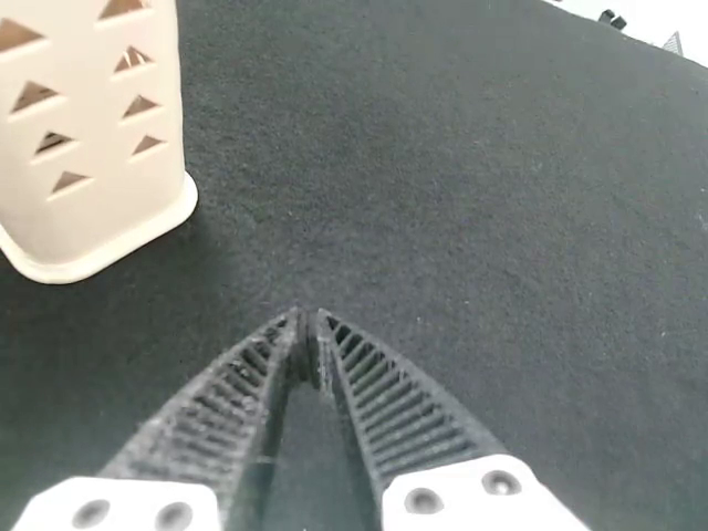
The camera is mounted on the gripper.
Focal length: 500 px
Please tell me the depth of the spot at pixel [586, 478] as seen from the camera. 0.186m
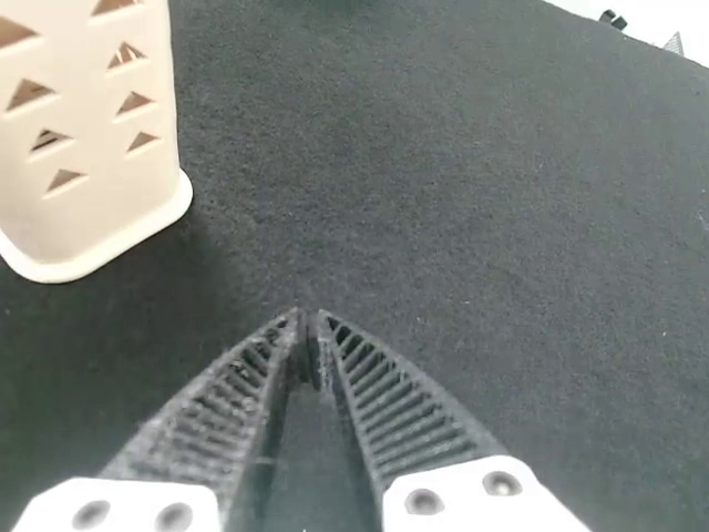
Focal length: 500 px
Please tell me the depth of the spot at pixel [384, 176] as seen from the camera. 0.246m
